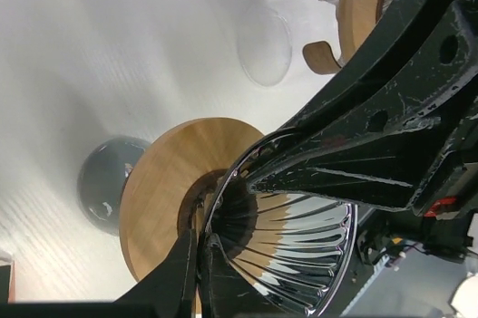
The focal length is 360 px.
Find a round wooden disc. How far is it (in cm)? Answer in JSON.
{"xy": [205, 146], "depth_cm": 19.7}
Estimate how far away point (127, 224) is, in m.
0.181
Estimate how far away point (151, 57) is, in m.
0.318
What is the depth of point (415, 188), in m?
0.152
